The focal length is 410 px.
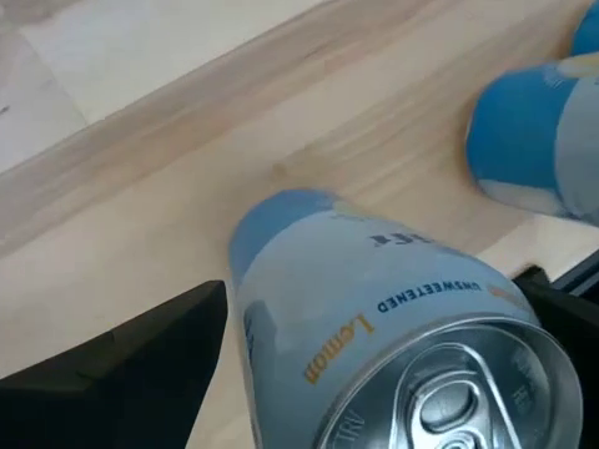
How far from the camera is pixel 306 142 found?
6.89 inches

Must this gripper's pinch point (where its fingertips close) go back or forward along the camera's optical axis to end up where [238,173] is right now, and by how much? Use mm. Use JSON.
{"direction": "forward", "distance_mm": 64}

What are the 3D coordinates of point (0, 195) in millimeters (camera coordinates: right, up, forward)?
(-111, 11, 157)

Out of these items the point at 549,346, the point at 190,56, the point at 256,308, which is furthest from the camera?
the point at 190,56

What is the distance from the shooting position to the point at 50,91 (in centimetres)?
15.2

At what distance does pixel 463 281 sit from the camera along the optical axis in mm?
73

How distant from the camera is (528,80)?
15.9cm

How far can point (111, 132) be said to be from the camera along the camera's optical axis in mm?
160

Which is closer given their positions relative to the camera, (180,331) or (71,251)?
(180,331)

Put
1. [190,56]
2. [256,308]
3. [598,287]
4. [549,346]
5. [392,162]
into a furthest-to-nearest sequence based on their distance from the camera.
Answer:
[598,287]
[392,162]
[190,56]
[256,308]
[549,346]

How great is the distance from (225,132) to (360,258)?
0.104m

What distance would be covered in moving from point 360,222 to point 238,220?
8.5 centimetres

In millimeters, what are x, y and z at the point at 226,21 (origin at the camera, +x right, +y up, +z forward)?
(-28, 78, 158)

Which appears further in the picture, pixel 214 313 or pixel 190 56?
pixel 190 56

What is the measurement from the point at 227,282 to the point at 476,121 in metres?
0.135

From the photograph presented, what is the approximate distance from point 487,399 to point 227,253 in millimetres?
122

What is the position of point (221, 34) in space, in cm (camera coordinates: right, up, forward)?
(-3.0, 7.3, 15.8)

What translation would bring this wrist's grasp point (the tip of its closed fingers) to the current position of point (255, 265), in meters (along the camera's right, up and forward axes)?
(-0.030, 0.009, 0.003)

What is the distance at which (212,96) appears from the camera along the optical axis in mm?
163

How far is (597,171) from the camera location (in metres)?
0.123

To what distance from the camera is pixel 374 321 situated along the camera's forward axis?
0.069 meters

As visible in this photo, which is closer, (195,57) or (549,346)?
(549,346)

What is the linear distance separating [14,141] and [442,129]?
17.4 centimetres

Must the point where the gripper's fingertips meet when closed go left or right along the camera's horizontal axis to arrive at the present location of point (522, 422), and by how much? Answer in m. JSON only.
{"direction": "right", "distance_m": 0.027}

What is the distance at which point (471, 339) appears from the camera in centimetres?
6.9

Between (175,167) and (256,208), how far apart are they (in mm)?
36

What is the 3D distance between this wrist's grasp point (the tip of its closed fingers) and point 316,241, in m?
0.024
